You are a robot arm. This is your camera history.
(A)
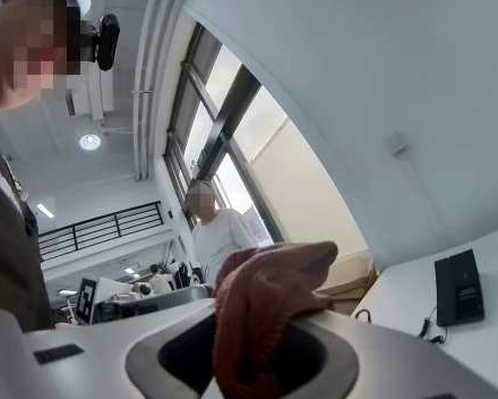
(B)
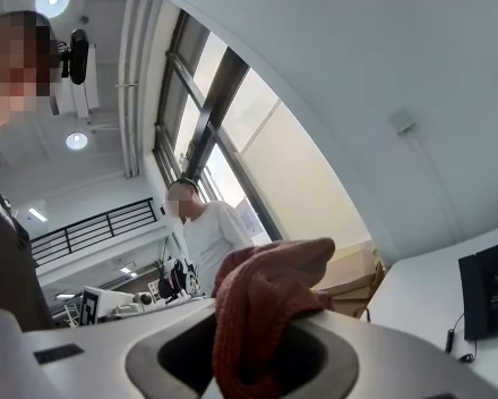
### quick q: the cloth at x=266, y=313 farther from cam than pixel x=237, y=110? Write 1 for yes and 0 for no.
0

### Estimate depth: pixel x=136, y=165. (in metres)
4.23 metres.

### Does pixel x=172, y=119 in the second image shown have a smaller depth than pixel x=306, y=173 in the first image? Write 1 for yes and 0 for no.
0

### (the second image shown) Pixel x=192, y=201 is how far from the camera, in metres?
1.01 metres.

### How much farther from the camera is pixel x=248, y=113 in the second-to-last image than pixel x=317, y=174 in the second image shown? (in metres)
0.57 metres.

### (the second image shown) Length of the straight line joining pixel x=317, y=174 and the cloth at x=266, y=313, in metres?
1.25 metres.

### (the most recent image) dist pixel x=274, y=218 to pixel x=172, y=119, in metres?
2.81 metres.

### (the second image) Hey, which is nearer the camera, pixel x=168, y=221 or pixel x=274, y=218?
Pixel x=274, y=218.

